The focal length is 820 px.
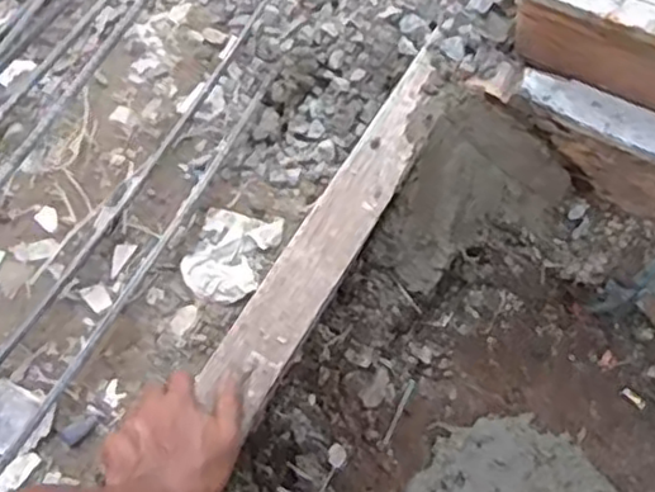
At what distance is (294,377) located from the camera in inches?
34.32

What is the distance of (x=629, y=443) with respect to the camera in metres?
0.954

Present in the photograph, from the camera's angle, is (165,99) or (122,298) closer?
(122,298)

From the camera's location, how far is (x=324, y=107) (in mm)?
1008

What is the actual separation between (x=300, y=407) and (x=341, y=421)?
5.0 cm

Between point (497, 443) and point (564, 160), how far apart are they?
0.338 meters

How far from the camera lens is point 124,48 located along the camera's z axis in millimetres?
1055

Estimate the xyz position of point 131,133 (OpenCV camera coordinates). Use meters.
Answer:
(-0.242, -0.138, 1.003)

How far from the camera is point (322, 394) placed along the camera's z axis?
0.883 meters

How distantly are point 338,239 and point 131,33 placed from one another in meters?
0.455

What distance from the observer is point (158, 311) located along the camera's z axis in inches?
35.21

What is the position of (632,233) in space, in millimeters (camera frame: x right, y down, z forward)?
(361, -14, 970)

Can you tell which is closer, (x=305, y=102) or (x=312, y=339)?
(x=312, y=339)

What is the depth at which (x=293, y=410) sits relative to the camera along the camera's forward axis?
2.865 feet

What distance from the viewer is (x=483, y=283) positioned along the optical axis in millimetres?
1007

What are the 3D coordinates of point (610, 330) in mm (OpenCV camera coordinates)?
(336, 100, 975)

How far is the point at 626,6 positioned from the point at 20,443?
2.323 ft

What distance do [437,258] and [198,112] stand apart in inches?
13.68

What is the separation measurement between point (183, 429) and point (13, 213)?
40.6cm

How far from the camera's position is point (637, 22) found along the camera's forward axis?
74.2 cm

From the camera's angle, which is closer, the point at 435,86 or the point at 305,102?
the point at 435,86
